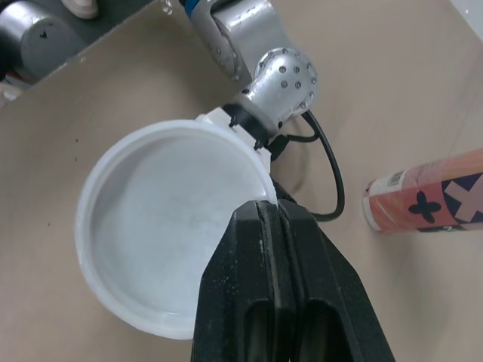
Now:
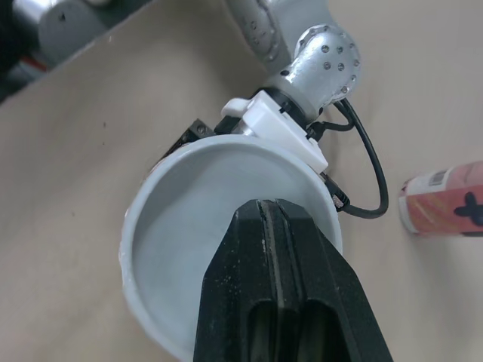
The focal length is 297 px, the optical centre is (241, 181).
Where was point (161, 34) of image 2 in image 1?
[137, 50]
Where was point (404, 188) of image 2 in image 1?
[367, 189]
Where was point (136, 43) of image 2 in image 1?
[113, 59]
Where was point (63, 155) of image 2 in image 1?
[44, 162]
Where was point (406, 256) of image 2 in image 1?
[370, 252]
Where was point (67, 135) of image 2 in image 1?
[49, 143]
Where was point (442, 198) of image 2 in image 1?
[399, 197]
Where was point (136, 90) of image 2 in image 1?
[114, 102]
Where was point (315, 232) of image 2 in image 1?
on the gripper
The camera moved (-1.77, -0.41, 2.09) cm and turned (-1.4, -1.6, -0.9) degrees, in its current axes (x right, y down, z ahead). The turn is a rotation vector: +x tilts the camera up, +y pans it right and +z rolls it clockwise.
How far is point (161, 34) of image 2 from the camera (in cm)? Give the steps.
Match in image 1: (137, 50)
Lens distortion: small
Corrected for the turn = (137, 50) rotated by (1.4, 1.6, 0.9) degrees = (147, 41)
Shift in x = 147 − 161 = -14 px
Pixels from centre = 147 − 241 = -94 px
Depth = (focal length × move right − pixels from centre × move ahead) / shift = (297 × (-1.77) − (-94) × 2.09) / (-14) = (-525.69 − (-196.46)) / (-14) = -329.23 / (-14) = 23.5 cm
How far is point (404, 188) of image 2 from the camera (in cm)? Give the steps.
Match in image 1: (367, 189)
Lens distortion: small
Corrected for the turn = (367, 189) rotated by (1.4, 1.6, 0.9) degrees = (377, 184)
Shift in x = 377 − 404 = -27 px
Pixels from centre = 377 − 241 = 136 px
Depth = (focal length × move right − pixels from centre × move ahead) / shift = (297 × (-1.77) − 136 × 2.09) / (-27) = (-525.69 − 284.24) / (-27) = -809.93 / (-27) = 30.0 cm
